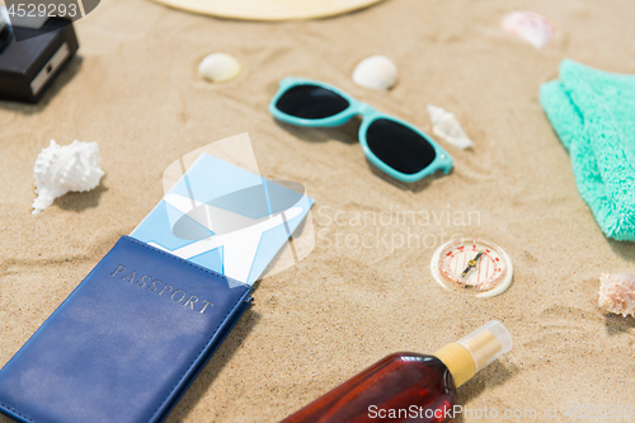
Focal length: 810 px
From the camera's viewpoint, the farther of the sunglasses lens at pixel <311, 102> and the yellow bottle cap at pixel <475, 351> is the sunglasses lens.
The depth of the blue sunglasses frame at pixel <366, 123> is 0.636 meters.
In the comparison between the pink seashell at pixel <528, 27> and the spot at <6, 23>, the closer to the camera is the spot at <6, 23>.
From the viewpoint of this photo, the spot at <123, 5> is 0.746 meters away.
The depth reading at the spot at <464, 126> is 0.655 meters.
